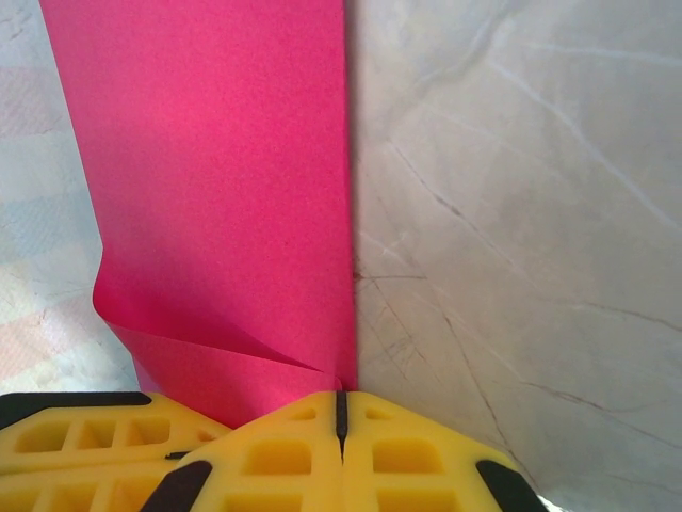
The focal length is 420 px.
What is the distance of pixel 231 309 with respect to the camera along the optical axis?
107 mm

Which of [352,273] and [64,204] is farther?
[64,204]

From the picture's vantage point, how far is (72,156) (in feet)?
0.42

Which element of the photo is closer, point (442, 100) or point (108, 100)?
point (442, 100)

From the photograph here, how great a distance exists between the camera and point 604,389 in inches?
2.50

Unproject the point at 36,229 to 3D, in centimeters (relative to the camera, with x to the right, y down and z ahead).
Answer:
(-11.7, -1.1, 16.2)

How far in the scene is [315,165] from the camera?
3.08 inches

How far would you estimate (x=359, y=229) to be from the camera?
7.9 centimetres

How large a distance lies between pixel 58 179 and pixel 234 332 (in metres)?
0.09

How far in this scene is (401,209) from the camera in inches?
2.85

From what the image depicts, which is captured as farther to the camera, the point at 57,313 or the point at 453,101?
the point at 57,313

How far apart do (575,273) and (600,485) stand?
3.8cm

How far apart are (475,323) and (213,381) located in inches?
3.06

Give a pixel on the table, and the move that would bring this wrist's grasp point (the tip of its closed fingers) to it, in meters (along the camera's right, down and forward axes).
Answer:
(512, 213), offset (0.025, -0.042, -0.030)

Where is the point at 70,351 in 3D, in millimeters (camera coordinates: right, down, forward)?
(-118, 42, 185)

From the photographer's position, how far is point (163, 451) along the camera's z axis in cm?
10.3

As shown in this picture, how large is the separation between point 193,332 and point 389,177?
0.259 ft

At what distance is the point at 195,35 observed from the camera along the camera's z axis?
8.3cm
